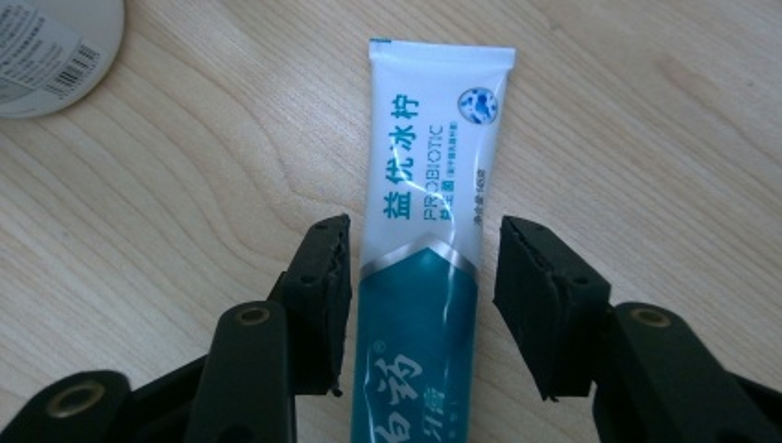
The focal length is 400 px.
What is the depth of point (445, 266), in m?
0.110
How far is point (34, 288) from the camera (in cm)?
13.6
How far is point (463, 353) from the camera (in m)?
0.098
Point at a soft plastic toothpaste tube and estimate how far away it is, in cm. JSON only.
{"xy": [438, 82], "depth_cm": 12.1}
